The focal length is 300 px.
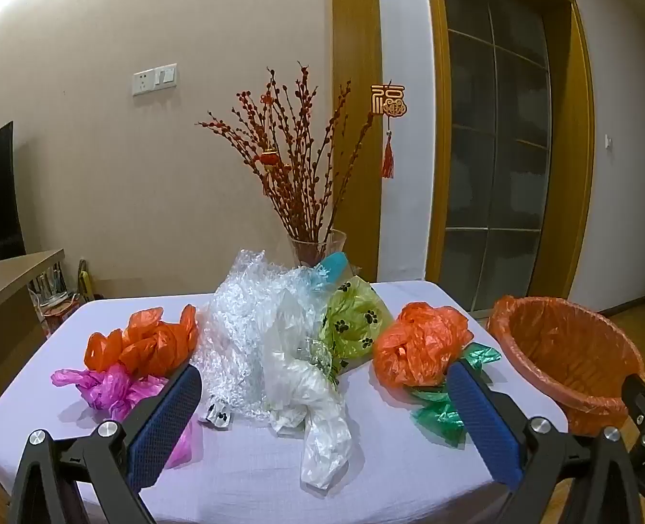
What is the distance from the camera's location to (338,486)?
0.178m

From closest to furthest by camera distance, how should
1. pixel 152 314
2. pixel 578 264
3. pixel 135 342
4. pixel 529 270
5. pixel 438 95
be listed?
pixel 135 342 → pixel 152 314 → pixel 438 95 → pixel 578 264 → pixel 529 270

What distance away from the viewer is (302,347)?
0.914ft

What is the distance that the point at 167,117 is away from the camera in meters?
0.803

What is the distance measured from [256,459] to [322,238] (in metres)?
0.524

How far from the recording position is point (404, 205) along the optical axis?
3.261 feet

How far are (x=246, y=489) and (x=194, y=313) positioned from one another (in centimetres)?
23.0

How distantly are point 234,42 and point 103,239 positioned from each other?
852mm

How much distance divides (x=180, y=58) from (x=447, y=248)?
4.704 ft

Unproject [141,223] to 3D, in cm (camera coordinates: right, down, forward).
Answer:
(-64.7, -14.7, 91.7)

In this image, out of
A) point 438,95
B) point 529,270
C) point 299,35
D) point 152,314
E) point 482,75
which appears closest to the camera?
point 152,314

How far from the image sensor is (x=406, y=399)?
10.55 inches

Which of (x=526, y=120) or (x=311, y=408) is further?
(x=526, y=120)

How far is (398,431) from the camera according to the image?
9.02 inches

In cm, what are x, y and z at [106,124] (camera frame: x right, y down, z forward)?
(-76.6, -50.7, 76.4)

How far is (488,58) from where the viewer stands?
3.454ft

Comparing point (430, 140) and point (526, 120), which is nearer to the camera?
point (430, 140)

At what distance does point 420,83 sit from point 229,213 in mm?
794

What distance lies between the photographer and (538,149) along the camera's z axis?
4.126 ft

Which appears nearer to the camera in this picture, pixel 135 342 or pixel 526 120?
pixel 135 342

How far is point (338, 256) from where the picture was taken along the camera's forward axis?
1.255 feet

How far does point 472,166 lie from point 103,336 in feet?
4.982

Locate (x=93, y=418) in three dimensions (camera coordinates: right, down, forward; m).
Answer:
(-0.242, 0.159, 0.207)
